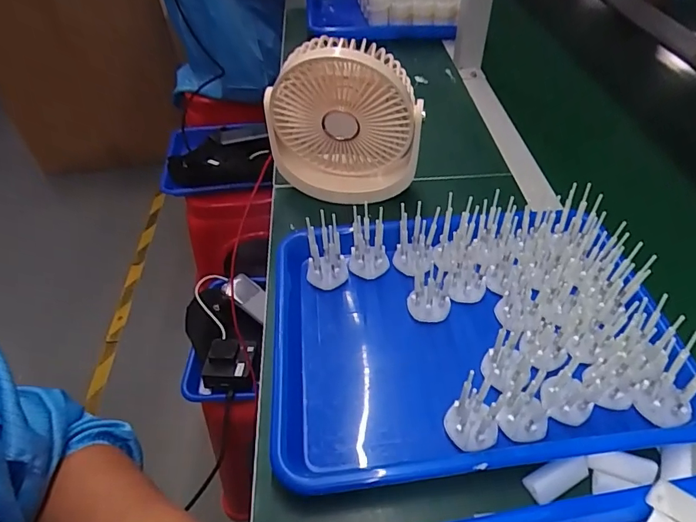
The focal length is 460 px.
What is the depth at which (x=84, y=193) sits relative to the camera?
1640 mm

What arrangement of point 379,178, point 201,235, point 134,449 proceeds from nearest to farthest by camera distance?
point 134,449 < point 379,178 < point 201,235

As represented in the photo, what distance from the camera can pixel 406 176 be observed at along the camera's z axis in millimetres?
511

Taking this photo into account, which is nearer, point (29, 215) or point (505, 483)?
point (505, 483)

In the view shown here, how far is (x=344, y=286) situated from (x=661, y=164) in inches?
45.81

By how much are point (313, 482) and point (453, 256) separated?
0.243 meters

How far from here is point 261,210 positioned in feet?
3.091

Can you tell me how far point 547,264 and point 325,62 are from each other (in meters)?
0.289

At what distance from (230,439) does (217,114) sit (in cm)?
83.2

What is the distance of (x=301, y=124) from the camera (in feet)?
1.560

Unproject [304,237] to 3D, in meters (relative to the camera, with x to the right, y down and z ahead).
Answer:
(-0.041, -0.023, 0.452)

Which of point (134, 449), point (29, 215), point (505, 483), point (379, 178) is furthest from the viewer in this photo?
point (29, 215)

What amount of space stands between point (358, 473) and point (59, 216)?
5.345 feet

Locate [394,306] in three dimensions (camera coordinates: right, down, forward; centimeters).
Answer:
(4.5, 4.3, 42.6)

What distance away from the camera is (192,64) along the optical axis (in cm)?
113.0

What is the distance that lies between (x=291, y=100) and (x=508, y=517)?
39.7 centimetres

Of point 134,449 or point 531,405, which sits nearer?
point 531,405

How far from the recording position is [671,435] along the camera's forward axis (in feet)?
1.008

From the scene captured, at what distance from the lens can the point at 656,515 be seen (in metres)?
0.267

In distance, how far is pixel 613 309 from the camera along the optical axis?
1.276 ft

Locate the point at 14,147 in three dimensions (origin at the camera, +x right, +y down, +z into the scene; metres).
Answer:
(-1.061, -0.363, 1.548)

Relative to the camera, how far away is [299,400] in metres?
0.367

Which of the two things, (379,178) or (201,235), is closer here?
(379,178)
